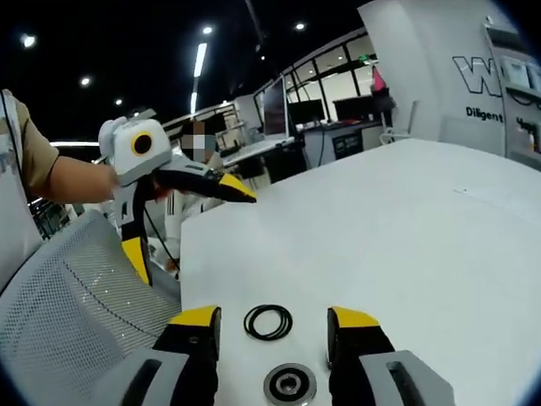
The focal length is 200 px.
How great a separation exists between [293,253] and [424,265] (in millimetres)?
189

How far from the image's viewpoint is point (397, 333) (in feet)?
0.42

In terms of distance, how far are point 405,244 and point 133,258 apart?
0.33 m

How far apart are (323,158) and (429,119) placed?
1187 millimetres

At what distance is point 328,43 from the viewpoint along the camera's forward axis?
2525 millimetres

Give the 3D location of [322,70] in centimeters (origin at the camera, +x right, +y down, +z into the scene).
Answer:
(96.7, -250.7, 303.5)

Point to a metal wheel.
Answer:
(289,384)

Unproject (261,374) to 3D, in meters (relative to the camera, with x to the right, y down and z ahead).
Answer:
(-0.010, 0.156, 0.130)

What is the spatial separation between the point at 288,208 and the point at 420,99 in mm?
1969

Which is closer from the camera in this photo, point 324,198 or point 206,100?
point 324,198

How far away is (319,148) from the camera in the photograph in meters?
1.84

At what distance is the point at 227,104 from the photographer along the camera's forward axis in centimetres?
401.6

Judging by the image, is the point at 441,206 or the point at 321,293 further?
the point at 441,206

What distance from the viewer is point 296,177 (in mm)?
603

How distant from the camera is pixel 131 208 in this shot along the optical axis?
0.17m

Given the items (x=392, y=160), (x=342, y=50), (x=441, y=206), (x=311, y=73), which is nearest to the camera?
(x=441, y=206)

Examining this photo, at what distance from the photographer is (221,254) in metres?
0.33

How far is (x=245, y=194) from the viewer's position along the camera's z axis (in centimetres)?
21.8
